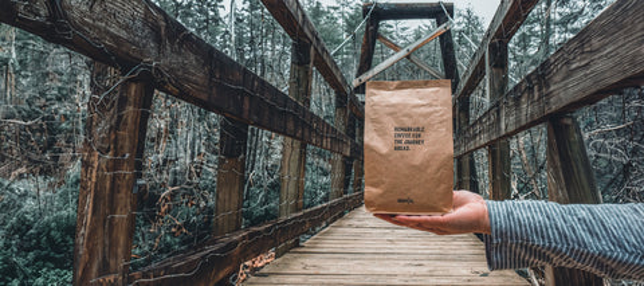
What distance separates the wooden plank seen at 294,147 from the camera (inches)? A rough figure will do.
Roughly 102 in from the viewpoint.
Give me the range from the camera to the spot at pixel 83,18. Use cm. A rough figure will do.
Around 92 cm.
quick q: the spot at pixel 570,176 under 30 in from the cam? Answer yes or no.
no
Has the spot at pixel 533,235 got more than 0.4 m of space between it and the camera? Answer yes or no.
yes
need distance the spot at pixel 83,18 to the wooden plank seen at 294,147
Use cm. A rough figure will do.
I get 174 cm.
